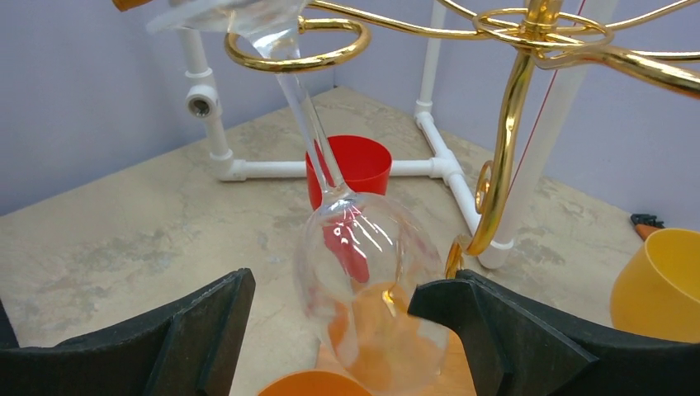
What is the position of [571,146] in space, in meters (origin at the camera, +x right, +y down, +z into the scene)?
(0.350, -0.092, 0.579)

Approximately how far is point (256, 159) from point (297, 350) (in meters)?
0.355

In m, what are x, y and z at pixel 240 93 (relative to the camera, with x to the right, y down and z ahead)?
(-0.227, -0.214, 0.699)

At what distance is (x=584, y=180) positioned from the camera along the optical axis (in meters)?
0.589

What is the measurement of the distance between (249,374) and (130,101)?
47.3cm

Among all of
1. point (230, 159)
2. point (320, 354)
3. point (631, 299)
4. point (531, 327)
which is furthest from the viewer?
point (230, 159)

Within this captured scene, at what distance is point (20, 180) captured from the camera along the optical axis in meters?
0.509

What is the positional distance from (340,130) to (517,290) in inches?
17.00

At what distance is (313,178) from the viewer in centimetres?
33.1

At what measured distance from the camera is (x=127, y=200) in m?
0.524

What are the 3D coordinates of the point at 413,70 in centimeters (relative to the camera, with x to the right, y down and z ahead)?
(11.4, -26.4, 71.4)

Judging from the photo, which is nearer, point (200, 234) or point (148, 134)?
point (200, 234)

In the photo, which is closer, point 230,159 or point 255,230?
point 255,230

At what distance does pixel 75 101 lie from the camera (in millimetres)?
515

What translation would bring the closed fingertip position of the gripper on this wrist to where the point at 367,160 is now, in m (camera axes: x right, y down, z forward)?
(0.013, -0.071, 0.229)

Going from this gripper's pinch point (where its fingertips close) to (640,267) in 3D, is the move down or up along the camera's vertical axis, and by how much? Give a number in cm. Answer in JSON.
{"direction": "down", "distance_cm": 2.3}

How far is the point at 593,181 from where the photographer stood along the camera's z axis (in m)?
0.578

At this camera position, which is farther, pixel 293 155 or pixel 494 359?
pixel 293 155

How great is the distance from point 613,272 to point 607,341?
50.0cm

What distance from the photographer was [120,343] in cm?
6.6

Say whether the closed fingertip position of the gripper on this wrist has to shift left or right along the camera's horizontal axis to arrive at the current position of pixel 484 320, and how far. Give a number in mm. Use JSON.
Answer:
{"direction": "right", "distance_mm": 41}

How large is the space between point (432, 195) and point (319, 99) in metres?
0.386

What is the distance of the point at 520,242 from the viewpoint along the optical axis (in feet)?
1.635

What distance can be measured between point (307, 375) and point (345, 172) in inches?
9.26

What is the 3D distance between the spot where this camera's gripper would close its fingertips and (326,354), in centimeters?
23.1

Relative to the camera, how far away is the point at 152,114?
1.972 feet

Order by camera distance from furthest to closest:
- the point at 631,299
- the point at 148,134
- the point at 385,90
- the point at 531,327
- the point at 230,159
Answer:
the point at 385,90
the point at 148,134
the point at 230,159
the point at 631,299
the point at 531,327
